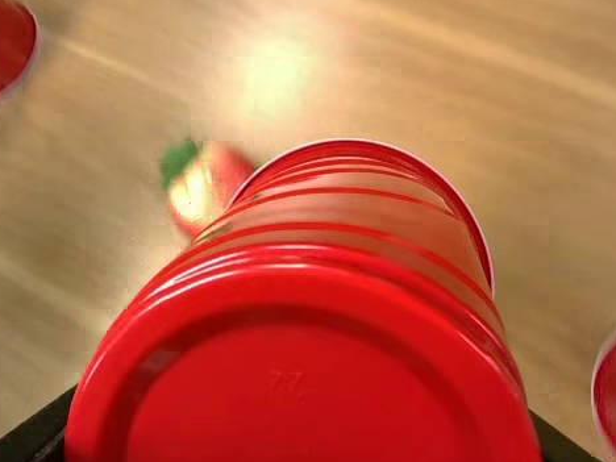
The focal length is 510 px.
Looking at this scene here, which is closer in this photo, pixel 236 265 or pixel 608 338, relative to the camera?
pixel 236 265

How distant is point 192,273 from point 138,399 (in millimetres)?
19

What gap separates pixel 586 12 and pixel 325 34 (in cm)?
17.4

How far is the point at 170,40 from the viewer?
0.36 meters

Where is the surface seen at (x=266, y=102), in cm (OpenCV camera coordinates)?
(-2.9, -8.9, 34.9)

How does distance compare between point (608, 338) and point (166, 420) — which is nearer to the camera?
point (166, 420)

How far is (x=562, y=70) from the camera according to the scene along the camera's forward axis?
33.2cm

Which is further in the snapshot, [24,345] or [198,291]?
[24,345]

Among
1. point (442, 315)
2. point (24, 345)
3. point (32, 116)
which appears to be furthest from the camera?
point (32, 116)

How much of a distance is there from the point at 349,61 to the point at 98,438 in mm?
319

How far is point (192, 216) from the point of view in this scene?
29.3cm

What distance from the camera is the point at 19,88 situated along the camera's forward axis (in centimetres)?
37.1

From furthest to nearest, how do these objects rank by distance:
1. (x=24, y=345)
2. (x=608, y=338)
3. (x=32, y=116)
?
(x=32, y=116)
(x=24, y=345)
(x=608, y=338)

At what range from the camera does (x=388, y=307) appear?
6.1 cm

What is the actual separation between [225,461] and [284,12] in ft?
1.14

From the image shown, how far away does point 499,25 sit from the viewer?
0.34m

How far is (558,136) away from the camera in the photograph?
0.33 m

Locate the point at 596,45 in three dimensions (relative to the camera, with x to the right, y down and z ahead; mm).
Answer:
(189, -122, 333)

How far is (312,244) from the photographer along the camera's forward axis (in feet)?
0.22

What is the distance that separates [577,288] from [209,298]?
0.30 meters

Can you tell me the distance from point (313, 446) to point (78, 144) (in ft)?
1.14

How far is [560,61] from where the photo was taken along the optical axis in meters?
0.33

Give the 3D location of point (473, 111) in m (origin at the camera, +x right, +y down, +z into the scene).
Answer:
(0.107, -0.078, 0.333)
